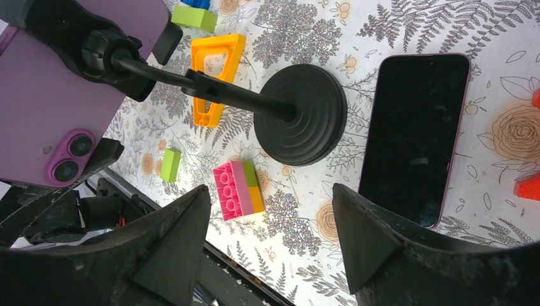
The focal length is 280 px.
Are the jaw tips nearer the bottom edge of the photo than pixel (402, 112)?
yes
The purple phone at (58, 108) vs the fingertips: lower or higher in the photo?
higher
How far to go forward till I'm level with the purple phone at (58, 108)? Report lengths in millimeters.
approximately 40 millimeters
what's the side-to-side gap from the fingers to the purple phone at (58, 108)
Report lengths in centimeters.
left 12.2 centimeters
